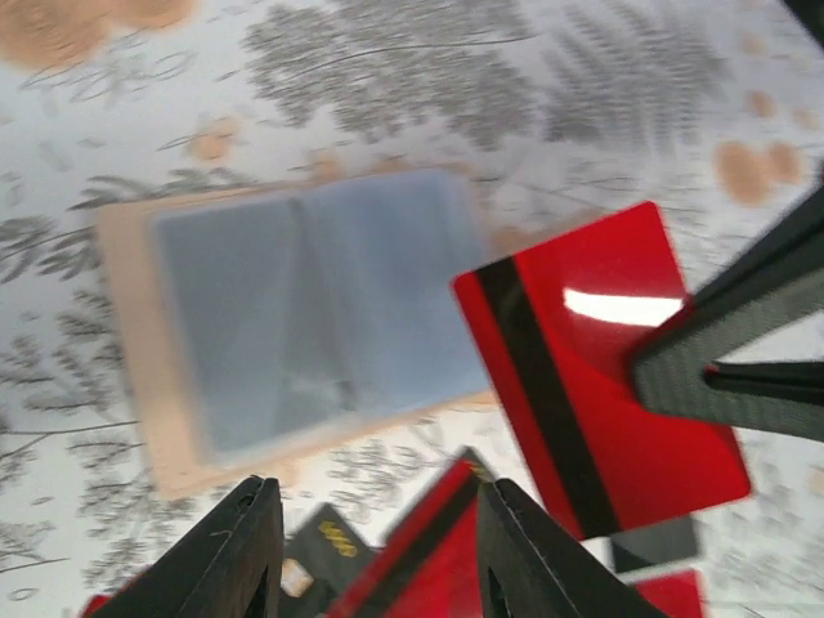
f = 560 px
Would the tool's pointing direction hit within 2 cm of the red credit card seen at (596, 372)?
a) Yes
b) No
b)
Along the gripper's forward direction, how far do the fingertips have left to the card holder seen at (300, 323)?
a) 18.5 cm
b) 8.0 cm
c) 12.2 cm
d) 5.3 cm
c)
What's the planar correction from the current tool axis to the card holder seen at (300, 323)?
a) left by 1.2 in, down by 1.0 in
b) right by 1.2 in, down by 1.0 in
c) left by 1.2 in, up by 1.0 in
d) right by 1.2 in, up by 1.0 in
a)
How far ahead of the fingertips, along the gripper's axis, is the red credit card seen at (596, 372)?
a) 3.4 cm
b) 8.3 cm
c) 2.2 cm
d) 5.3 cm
d)
